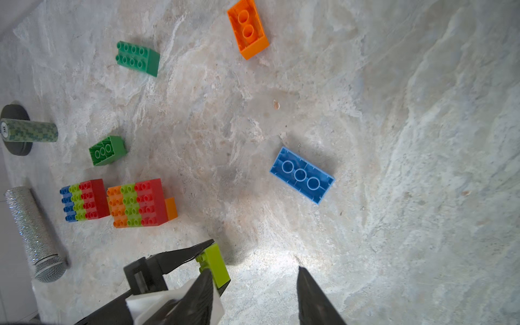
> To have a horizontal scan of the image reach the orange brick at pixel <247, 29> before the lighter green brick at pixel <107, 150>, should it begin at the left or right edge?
right
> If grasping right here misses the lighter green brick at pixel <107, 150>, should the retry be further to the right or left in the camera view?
left
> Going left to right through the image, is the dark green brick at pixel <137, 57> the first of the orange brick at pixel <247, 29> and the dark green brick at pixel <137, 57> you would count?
yes
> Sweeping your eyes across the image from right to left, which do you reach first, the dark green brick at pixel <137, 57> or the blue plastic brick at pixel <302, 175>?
the blue plastic brick
